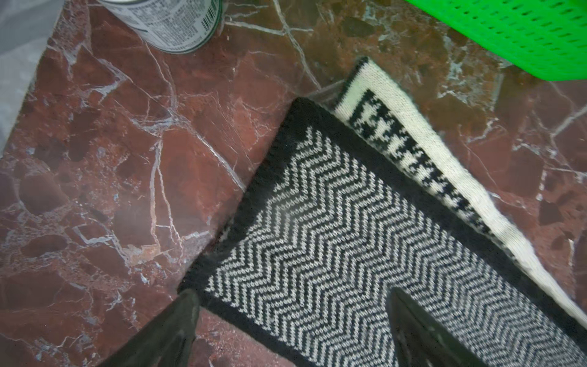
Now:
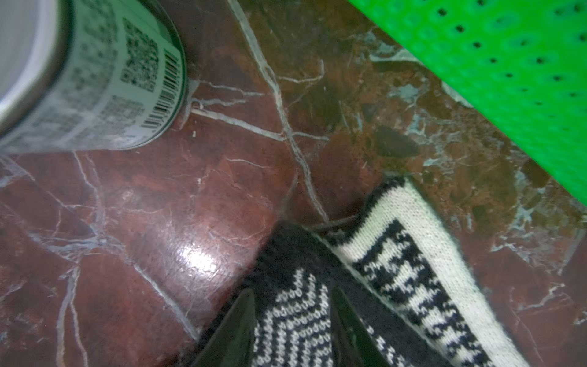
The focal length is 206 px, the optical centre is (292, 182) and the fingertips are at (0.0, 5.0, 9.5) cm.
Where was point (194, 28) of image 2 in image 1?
out of view
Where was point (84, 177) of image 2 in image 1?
[162, 76]
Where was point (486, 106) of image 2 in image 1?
out of view
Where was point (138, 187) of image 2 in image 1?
[196, 78]
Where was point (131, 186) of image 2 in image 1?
[191, 78]
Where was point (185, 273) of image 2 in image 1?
[230, 137]
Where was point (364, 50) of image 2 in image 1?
out of view
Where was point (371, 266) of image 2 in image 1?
[358, 122]
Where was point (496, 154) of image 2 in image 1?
[427, 26]
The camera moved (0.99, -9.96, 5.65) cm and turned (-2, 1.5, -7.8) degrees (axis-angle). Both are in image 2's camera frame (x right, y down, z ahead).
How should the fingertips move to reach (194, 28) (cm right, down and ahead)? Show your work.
Match in image 1: out of view, so can't triangulate
Depth ≈ 9.8 cm
Right of the camera ≈ -4.7 cm
Down from the camera ≈ -6.9 cm
Offset = (right, down, depth) - fingertips = (-4.7, -6.9, 9.8) - (0.0, 5.0, 9.5) = (-4.7, -11.9, 0.3) cm
Between the fingers? no
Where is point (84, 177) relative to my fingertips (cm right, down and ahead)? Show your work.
Match in image 1: (162, 76)
Lens distortion: small
Without the rotation = (162, 76) rotated by (2, -1.5, 7.8) degrees = (168, 47)
Parallax in y = 47 - 177 = -130 px
Pixels from centre = 47 - 182 = -135 px
Depth = (focal length · move down - pixels from centre · move ahead) / parallax = (206 · (-9.96) - (-135) · 5.65) / (-130) = (-2051.76 - (-762.75)) / (-130) = -1289.01 / (-130) = 9.9 cm
Right of the camera = (x - centre x) · depth / focal length = (84 - 292) · 9.9 / 206 = -10.0 cm
Down from the camera = (y - centre y) · depth / focal length = (177 - 182) · 9.9 / 206 = -0.2 cm
Offset = (right, down, depth) - fingertips = (-10.0, -0.2, 9.9) - (0.0, 5.0, 9.5) = (-10.0, -5.2, 0.4) cm
Between the fingers? no
